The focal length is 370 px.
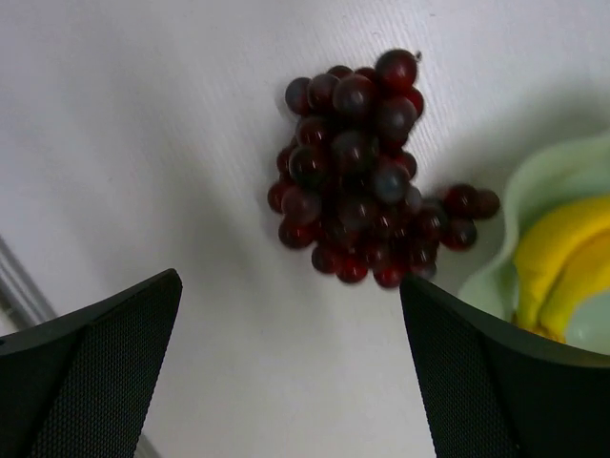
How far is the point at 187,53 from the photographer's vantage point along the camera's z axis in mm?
202

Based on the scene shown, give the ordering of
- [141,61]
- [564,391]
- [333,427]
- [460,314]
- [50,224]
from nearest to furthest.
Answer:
1. [564,391]
2. [460,314]
3. [141,61]
4. [50,224]
5. [333,427]

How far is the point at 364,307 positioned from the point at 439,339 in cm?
15.0

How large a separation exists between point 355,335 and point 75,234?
7.74 inches

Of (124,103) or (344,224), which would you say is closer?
(344,224)

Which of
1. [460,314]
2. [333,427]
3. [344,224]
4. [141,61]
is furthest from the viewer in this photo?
[333,427]

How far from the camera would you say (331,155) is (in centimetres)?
16.1

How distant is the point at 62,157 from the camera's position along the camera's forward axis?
0.220 meters

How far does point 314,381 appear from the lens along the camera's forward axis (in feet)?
0.898

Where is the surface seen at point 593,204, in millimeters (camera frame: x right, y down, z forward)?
(145, -15, 186)

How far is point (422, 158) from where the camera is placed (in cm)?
22.2

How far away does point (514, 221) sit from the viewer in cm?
19.2

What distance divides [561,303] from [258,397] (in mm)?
207

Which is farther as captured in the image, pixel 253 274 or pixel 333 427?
pixel 333 427

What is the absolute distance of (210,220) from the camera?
9.18 inches

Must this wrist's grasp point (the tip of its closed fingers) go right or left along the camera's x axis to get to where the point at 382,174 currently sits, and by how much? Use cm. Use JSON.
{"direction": "right", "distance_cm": 3.9}

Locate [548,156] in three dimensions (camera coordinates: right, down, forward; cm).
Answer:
(11.9, -3.8, 18.1)

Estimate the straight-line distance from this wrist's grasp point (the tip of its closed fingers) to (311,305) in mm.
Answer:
109

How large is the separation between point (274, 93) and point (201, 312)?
0.492 feet

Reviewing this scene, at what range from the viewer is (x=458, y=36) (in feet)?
0.656

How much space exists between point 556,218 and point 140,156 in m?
0.233

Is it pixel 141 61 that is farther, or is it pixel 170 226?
pixel 170 226

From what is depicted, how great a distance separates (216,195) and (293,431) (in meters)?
0.193

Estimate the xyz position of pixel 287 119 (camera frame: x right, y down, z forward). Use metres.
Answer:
(-0.010, -0.066, 0.214)

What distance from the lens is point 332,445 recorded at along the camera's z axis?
0.294 m

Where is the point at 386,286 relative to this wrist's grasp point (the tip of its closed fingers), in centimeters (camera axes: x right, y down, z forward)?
(5.1, 1.2, 5.5)

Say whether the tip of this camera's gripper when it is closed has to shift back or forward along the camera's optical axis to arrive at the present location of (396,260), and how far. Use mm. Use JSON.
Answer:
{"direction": "forward", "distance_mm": 48}
